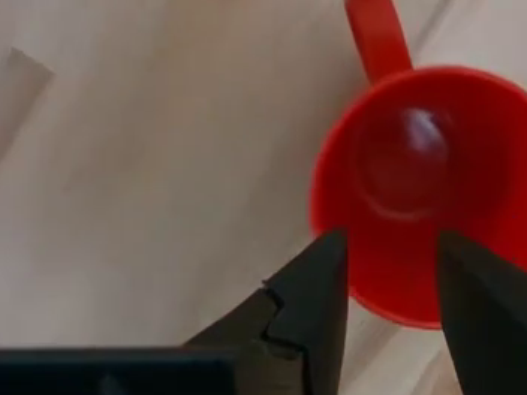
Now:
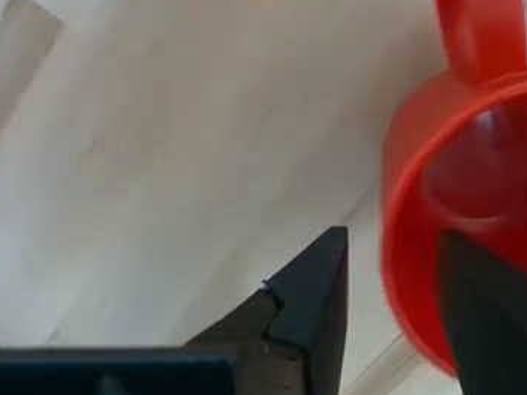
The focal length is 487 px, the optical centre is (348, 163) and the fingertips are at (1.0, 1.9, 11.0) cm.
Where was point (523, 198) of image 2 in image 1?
[443, 190]
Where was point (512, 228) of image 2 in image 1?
[435, 221]
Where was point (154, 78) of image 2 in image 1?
[131, 114]
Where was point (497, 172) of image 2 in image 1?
[420, 171]
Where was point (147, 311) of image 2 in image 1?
[130, 320]
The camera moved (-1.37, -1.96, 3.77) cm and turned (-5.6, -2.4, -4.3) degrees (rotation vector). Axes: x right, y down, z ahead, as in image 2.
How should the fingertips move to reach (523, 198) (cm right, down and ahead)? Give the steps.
In image 1: (443, 190)
Lens distortion: small
Corrected for the turn = (443, 190) rotated by (5.6, 2.4, 4.3) degrees = (464, 150)
Parallax in x = 464 - 523 = -59 px
Pixels from centre = 464 - 348 = 116 px
Depth = (focal length × move right - pixels from centre × move ahead) / parallax = (487 × (-1.37) - 116 × 3.77) / (-59) = (-667.19 - 437.32) / (-59) = -1104.51 / (-59) = 18.7 cm
Right of the camera = (x - centre x) × depth / focal length = (523 - 348) × 18.7 / 487 = 6.7 cm
Down from the camera = (y - centre y) × depth / focal length = (198 - 163) × 18.7 / 487 = 1.3 cm
Offset = (right, down, depth) - fingertips = (6.7, 1.3, 18.7) - (1.0, 1.9, 11.0) = (5.7, -0.6, 7.7) cm
Would the fingertips close on that exact spot? no
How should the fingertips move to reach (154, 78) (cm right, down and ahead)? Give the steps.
In image 1: (131, 114)
Lens distortion: small
Corrected for the turn = (131, 114) rotated by (5.6, 2.4, 4.3) degrees = (158, 51)
Parallax in y = 51 - 78 = -27 px
Pixels from centre = 51 - 163 = -112 px
Depth = (focal length × move down - pixels from centre × move ahead) / parallax = (487 × (-1.96) - (-112) × 3.77) / (-27) = (-954.52 - (-422.24)) / (-27) = -532.28 / (-27) = 19.7 cm
Right of the camera = (x - centre x) × depth / focal length = (154 - 348) × 19.7 / 487 = -7.8 cm
Down from the camera = (y - centre y) × depth / focal length = (78 - 163) × 19.7 / 487 = -3.4 cm
Offset = (right, down, depth) - fingertips = (-7.8, -3.4, 19.7) - (1.0, 1.9, 11.0) = (-8.8, -5.3, 8.7) cm
Would the fingertips close on that exact spot? no
